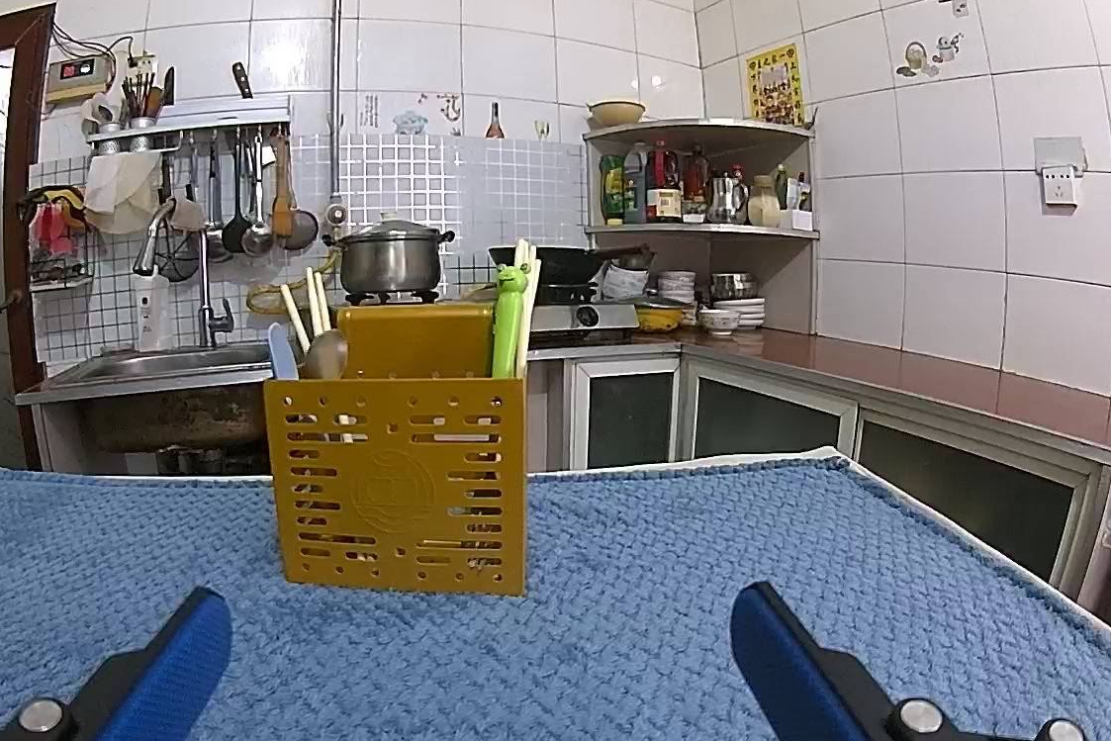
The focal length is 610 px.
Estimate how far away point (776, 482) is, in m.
0.510
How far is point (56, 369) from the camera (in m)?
1.496
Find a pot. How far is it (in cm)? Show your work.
Location: (390, 257)
Edge pixels: (340, 261), (438, 252)
Span in the image = √((438 − 340)² + (261 − 252)²) = 98 px
Physical span ≈ 23.5 cm
Depth = focal length × physical span / span in the image = 610 × 23.5 / 98 = 146.3 cm
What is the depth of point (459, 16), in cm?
165.1
